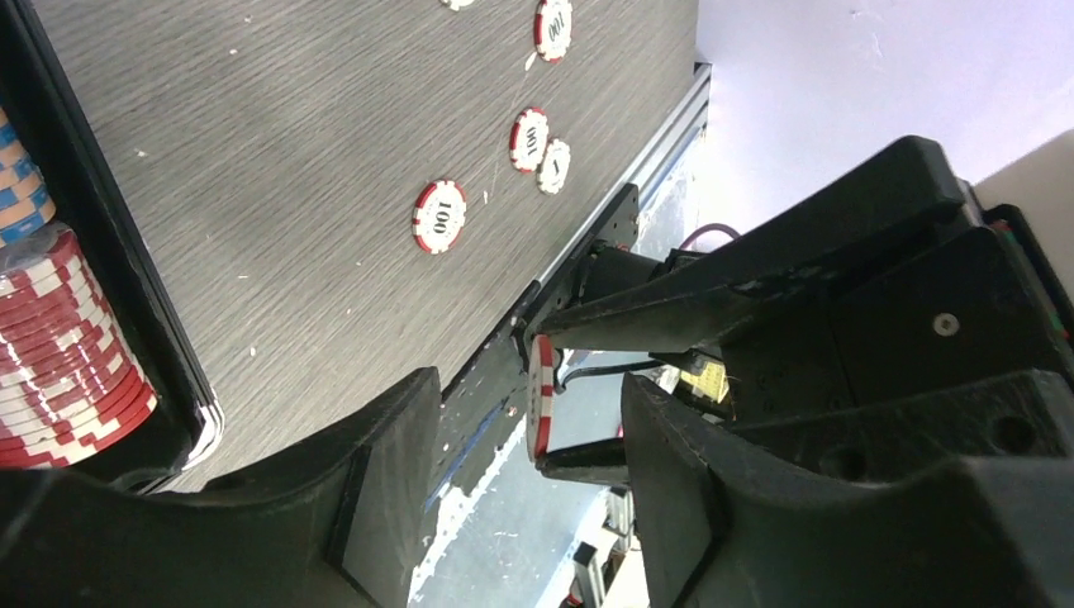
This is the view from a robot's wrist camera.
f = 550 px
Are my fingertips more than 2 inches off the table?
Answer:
Yes.
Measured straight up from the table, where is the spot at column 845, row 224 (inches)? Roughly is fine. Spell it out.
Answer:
Seven inches.
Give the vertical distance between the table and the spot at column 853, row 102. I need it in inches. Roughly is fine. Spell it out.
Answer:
Six inches.
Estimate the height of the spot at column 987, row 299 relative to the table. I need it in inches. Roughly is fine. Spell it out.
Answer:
Nine inches.
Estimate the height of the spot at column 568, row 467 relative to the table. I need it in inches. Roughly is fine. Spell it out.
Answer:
Six inches.
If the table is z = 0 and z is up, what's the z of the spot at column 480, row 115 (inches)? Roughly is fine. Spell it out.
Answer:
Zero inches.
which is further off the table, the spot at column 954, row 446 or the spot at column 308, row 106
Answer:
The spot at column 954, row 446.
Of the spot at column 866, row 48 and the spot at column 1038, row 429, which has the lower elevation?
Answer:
The spot at column 866, row 48.
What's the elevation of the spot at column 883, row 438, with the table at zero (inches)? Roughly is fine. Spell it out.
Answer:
Eight inches.
